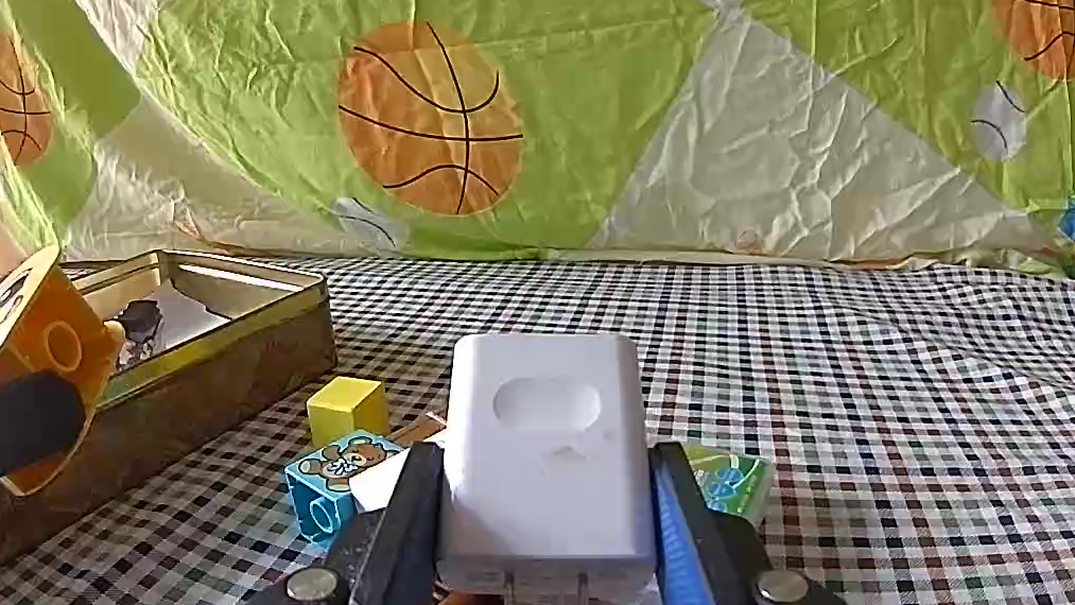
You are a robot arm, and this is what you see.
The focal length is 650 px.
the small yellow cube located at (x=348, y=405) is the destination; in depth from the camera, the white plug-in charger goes farther
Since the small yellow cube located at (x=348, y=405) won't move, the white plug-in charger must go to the left in the image to meet it.
